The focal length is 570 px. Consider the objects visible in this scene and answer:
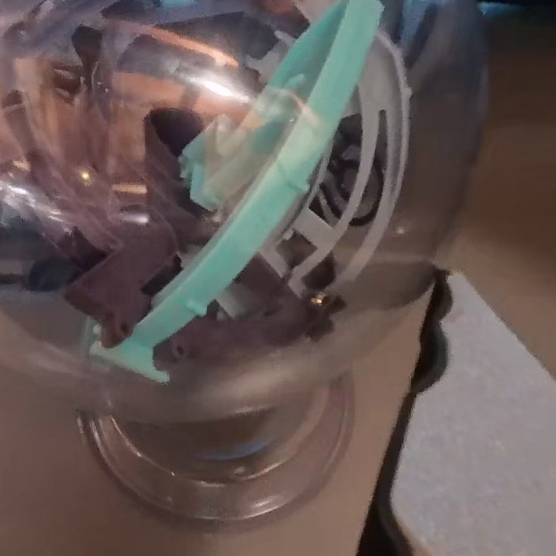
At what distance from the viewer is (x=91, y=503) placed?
0.199m

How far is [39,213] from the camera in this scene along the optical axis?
0.309 feet

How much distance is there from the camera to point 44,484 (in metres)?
0.200

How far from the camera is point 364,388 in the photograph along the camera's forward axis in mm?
237

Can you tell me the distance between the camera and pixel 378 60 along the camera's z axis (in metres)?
0.105

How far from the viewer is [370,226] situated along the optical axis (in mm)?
114

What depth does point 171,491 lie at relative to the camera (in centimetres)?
20.5

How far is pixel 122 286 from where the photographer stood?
0.098m

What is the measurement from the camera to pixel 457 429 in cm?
8.8
